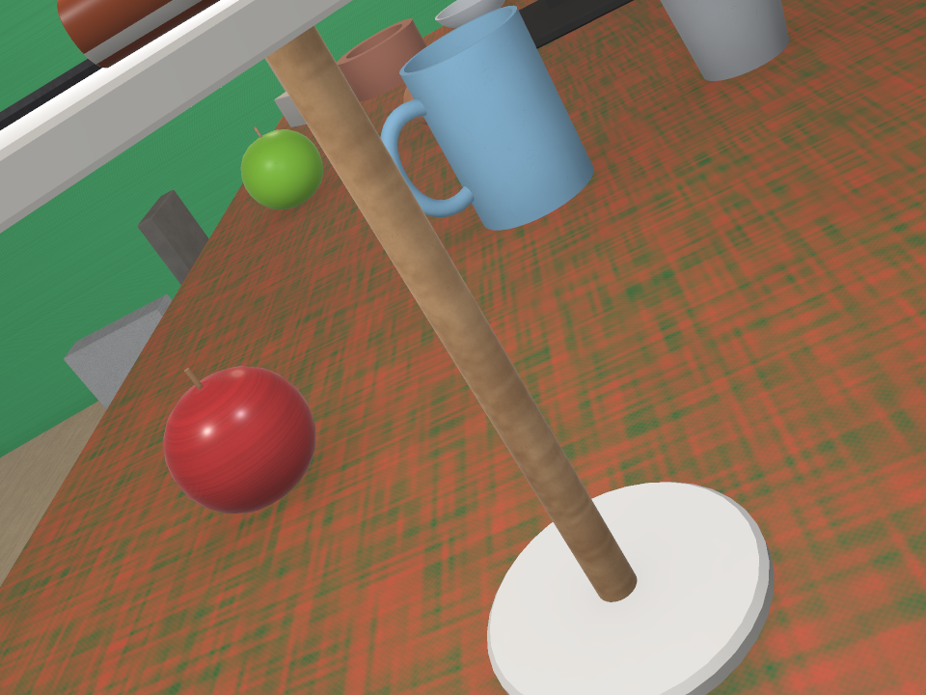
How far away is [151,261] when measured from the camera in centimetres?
333.7

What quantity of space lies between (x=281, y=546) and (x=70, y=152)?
29.1 cm

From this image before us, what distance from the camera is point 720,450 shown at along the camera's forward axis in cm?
30.3

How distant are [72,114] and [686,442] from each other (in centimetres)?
24.0

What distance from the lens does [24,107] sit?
0.199 m

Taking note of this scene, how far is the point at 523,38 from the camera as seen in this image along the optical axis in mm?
509

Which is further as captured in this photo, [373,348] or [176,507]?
[373,348]

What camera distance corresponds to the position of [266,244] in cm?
78.6

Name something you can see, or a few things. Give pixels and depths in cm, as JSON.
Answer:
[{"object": "mug", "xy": [493, 123], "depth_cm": 51.0}]

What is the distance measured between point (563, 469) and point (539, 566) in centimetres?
5.9

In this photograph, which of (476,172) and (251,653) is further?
(476,172)

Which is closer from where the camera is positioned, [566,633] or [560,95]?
[566,633]

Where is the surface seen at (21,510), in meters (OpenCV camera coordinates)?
(-1.412, 0.520, 2.996)

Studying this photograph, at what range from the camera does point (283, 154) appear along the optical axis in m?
0.797

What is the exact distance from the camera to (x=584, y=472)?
1.077 ft

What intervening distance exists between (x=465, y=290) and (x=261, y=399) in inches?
7.79

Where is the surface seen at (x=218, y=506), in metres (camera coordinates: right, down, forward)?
(-0.104, 0.067, 0.398)

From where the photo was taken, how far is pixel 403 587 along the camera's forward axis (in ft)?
1.070
